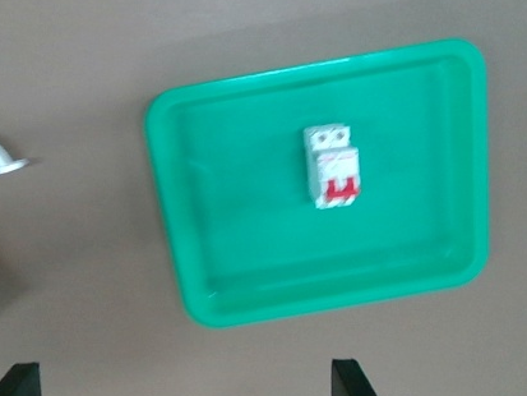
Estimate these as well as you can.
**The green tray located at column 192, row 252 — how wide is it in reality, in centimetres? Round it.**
I'd estimate 33 cm.

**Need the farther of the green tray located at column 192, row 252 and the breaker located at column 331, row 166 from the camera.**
The green tray, I'd say.

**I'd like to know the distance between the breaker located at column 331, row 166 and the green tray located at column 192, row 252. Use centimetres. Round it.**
That's roughly 17 cm.

